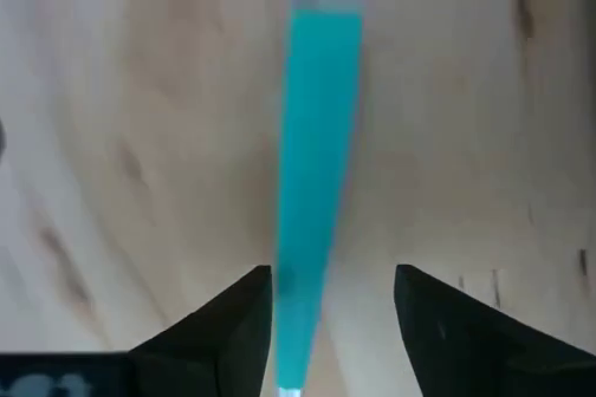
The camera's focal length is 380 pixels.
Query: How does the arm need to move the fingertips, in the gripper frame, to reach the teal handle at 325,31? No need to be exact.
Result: 4 mm to the left / 67 mm up / 18 mm forward
